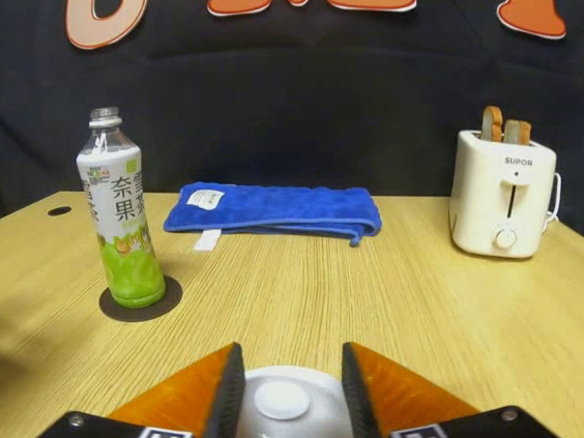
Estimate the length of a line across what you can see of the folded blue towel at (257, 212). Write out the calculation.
Real size ≈ 34.2 cm
Edge pixels: (171, 210), (380, 217)
Size in pixels = √((380 - 171)² + (217 - 210)²) = 209 px
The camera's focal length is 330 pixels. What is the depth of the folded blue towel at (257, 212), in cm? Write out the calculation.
Distance from the camera = focal length · real size / size in pixels = 330 · 34.2 / 209 = 54.0 cm
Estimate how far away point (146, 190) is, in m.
0.717
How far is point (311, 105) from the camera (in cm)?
58.2
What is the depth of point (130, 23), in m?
0.537
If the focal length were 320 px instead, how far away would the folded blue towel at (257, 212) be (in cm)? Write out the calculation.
Distance from the camera = focal length · real size / size in pixels = 320 · 34.2 / 209 = 52.4 cm
